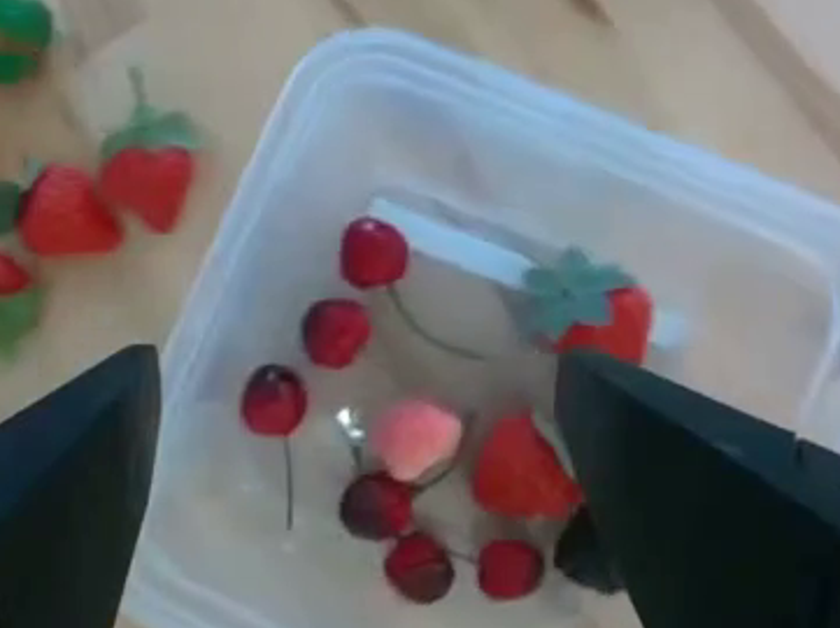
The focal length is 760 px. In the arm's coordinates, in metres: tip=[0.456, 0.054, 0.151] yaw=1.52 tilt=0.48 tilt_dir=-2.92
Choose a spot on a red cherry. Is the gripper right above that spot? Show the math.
Red cherry: at (375, 250)
Where the gripper would land: (404, 350)
Offset right in the image ≈ -0.010 m
Offset up in the image ≈ 0.034 m
Image right, in the arm's axes = (cos(yaw), sin(yaw)) = (cos(1.52), sin(1.52)) = (0.051, 0.999)
Image up, in the arm's axes = (-sin(yaw), cos(yaw)) = (-0.999, 0.051)
Move = offset right × image right + offset up × image up = -0.010 × (0.051, 0.999) + 0.034 × (-0.999, 0.051) = (-0.034, -0.008) m
Goal = tip + move = (0.456, 0.054) + (-0.034, -0.008) = (0.422, 0.046) m
Length of the move = √((-0.034)² + (-0.008)²) = 0.035 m
Lined up (within 0.02 m)? 0.035 ≥ 0.02, so no
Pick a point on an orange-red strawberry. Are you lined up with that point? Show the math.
Orange-red strawberry: at (527, 487)
Where the gripper would land: (404, 350)
Offset right in the image ≈ 0.038 m
Offset up in the image ≈ -0.043 m
Image right, in the arm's axes = (cos(yaw), sin(yaw)) = (cos(1.52), sin(1.52)) = (0.051, 0.999)
Image up, in the arm's axes = (-sin(yaw), cos(yaw)) = (-0.999, 0.051)
Move = offset right × image right + offset up × image up = 0.038 × (0.051, 0.999) + (-0.043) × (-0.999, 0.051) = (0.045, 0.036) m
Goal = tip + move = (0.456, 0.054) + (0.045, 0.036) = (0.501, 0.090) m
Length of the move = √(0.045² + 0.036²) = 0.058 m
Lined up (within 0.02 m)? 0.058 ≥ 0.02, so no
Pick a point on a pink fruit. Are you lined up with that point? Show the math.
Pink fruit: at (417, 429)
Where the gripper would land: (404, 350)
Offset right in the image ≈ 0.004 m
Offset up in the image ≈ -0.025 m
Image right, in the arm's axes = (cos(yaw), sin(yaw)) = (cos(1.52), sin(1.52)) = (0.051, 0.999)
Image up, in the arm's axes = (-sin(yaw), cos(yaw)) = (-0.999, 0.051)
Move = offset right × image right + offset up × image up = 0.004 × (0.051, 0.999) + (-0.025) × (-0.999, 0.051) = (0.025, 0.003) m
Goal = tip + move = (0.456, 0.054) + (0.025, 0.003) = (0.481, 0.057) m
Length of the move = √(0.025² + 0.003²) = 0.025 m
Lined up (within 0.02 m)? 0.025 ≥ 0.02, so no
